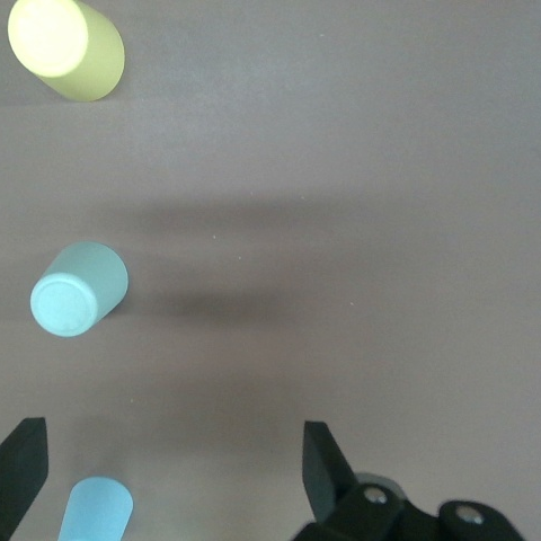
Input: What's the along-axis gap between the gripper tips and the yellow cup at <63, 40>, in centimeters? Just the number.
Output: 16.3
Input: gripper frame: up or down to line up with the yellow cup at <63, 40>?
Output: up
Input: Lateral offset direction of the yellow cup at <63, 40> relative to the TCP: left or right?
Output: left
